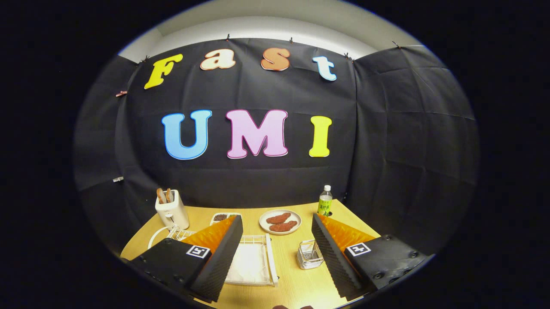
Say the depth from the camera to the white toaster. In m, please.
0.425
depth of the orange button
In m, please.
can't see any orange button
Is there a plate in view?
yes
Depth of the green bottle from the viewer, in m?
0.581
